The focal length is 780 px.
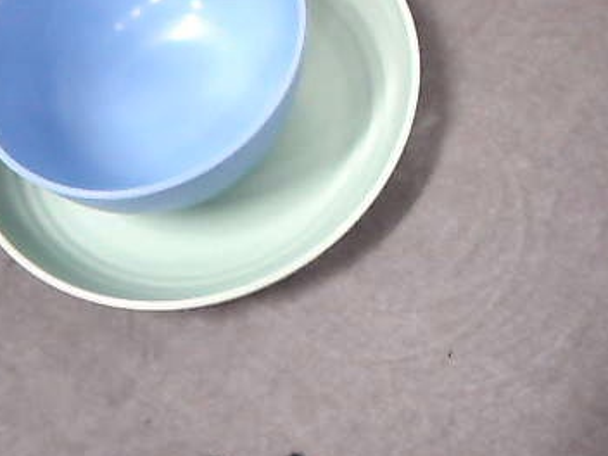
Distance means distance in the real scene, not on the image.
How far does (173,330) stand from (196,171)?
0.07 metres

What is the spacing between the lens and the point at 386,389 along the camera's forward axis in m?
0.29

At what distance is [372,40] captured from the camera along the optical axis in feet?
1.15

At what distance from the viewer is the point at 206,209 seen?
1.085 ft

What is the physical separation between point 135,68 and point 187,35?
0.03 m

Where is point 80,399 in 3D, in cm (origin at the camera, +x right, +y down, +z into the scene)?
(-9.1, 7.0, 30.9)

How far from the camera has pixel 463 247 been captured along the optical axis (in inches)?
12.40

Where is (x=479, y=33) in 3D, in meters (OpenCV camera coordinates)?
(0.076, -0.084, 0.357)

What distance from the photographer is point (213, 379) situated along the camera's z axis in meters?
0.30

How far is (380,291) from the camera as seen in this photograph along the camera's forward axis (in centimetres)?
31.1

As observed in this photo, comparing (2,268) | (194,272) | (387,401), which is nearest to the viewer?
(387,401)

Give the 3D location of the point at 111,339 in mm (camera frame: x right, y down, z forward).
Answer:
(-81, 47, 319)

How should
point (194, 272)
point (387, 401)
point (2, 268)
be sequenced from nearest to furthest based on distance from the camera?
1. point (387, 401)
2. point (194, 272)
3. point (2, 268)

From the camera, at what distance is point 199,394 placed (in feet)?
0.99

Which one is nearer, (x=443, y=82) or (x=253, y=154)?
(x=253, y=154)

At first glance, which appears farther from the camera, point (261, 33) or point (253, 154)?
point (261, 33)

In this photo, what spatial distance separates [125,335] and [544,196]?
0.18m

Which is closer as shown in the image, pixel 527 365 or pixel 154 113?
pixel 527 365

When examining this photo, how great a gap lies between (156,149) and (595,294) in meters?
0.19

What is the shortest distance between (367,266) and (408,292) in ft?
0.07

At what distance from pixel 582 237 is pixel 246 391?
14.4 cm

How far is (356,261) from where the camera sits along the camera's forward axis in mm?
318

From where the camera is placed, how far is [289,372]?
0.990ft
